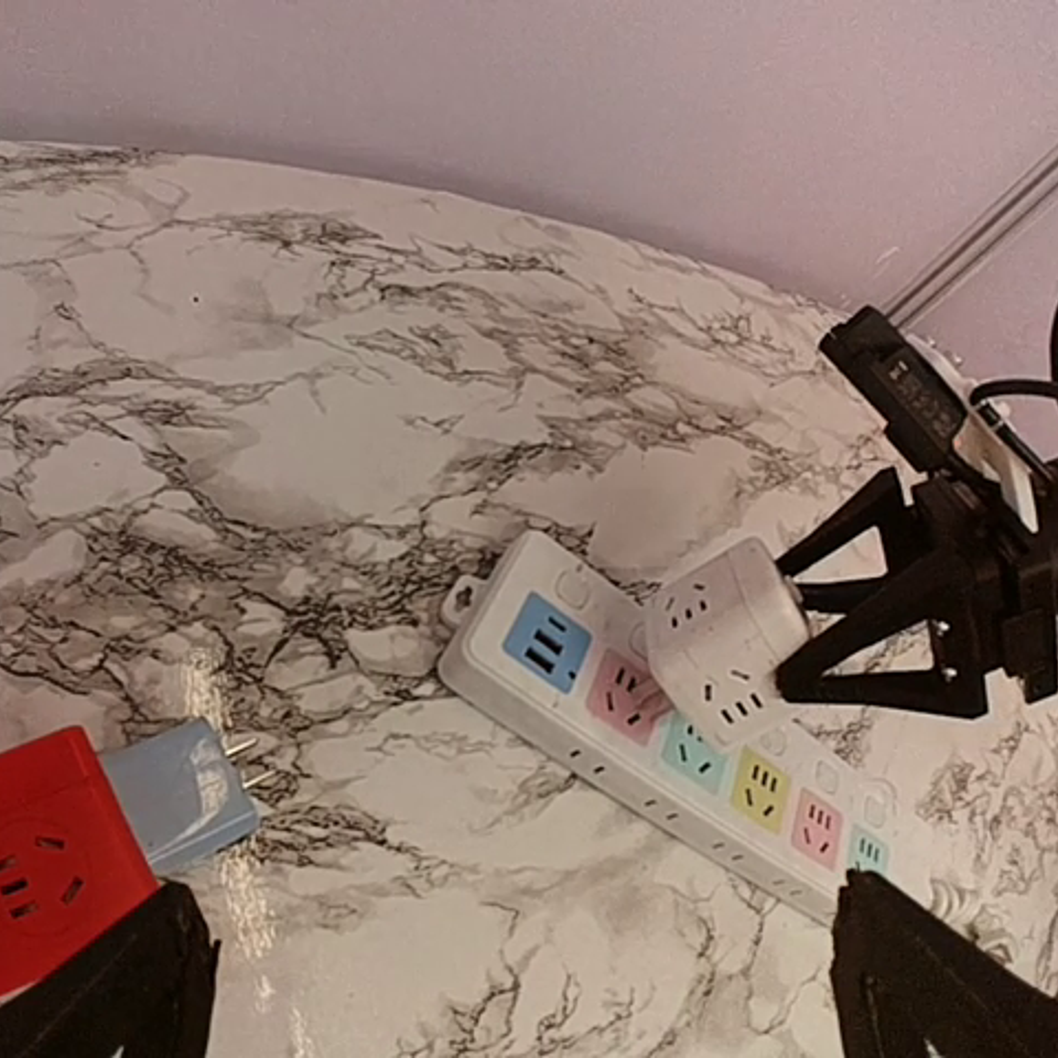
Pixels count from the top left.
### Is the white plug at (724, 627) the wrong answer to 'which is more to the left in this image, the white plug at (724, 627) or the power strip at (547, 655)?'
yes

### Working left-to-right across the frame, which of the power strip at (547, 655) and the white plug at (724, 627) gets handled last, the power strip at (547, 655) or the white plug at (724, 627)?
the white plug

